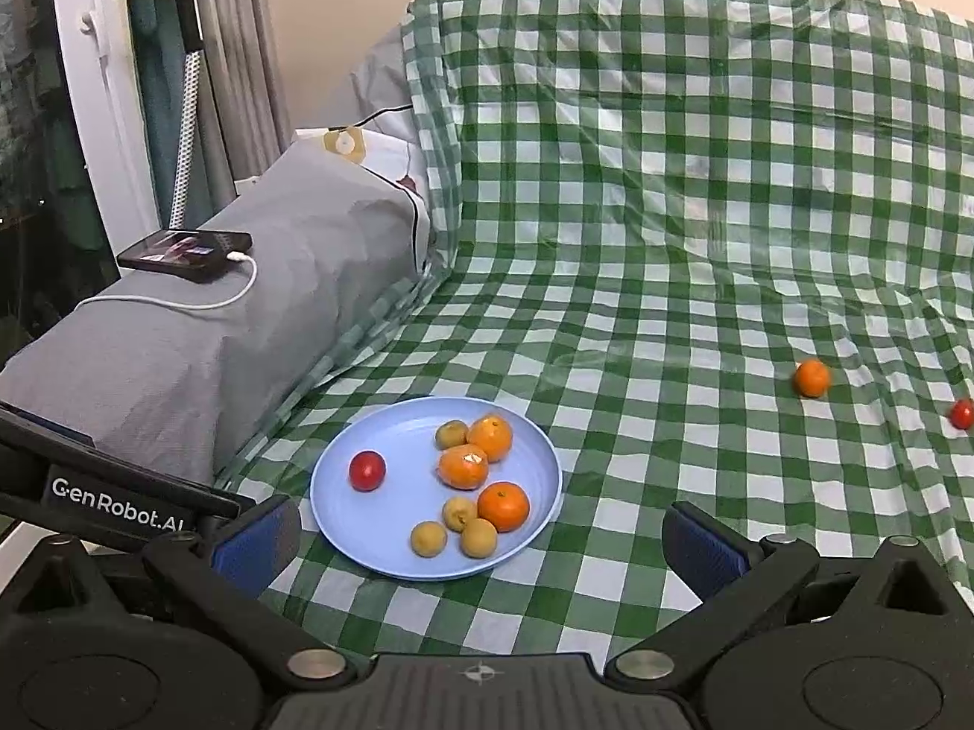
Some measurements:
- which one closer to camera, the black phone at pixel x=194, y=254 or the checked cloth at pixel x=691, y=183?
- The black phone, I think.
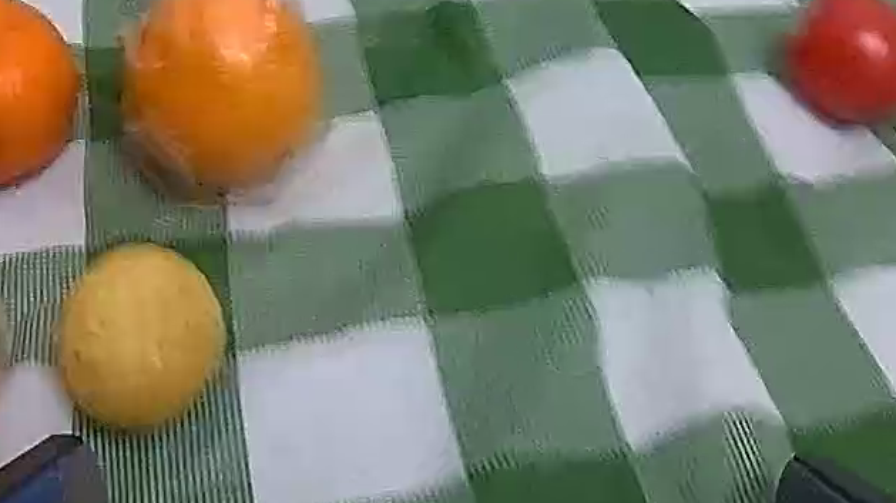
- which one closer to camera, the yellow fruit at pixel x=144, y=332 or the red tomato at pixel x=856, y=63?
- The yellow fruit, I think.
